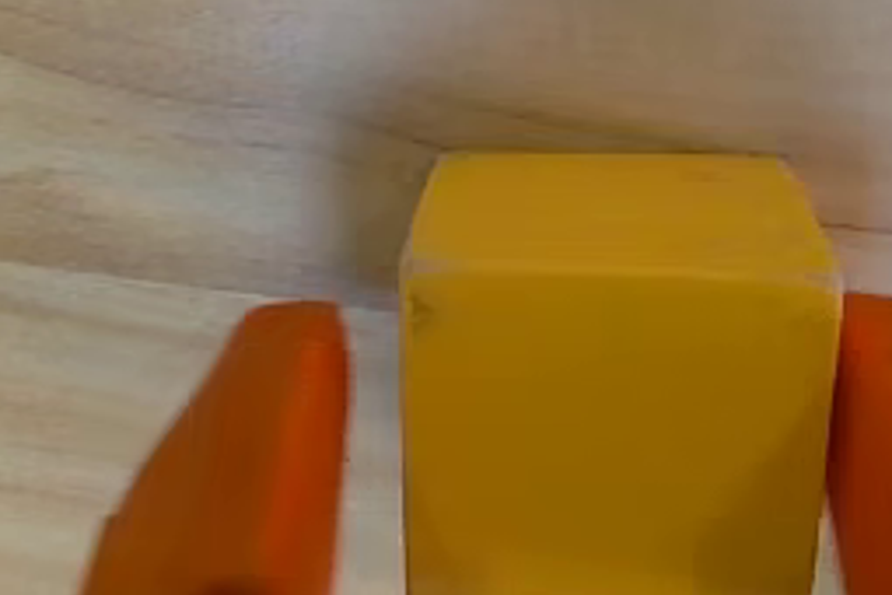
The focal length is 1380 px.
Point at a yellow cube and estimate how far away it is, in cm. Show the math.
Pixel: (620, 323)
Edge pixels: (404, 392), (830, 392)
Size in pixels = 830 - 404 = 426 px
Physical size: about 3.9 cm
Distance = focal length * physical size / size in pixels = 1380 * 3.9 / 426 = 12.6 cm
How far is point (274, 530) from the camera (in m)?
0.108
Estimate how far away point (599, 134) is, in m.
0.158
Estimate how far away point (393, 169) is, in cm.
16.0
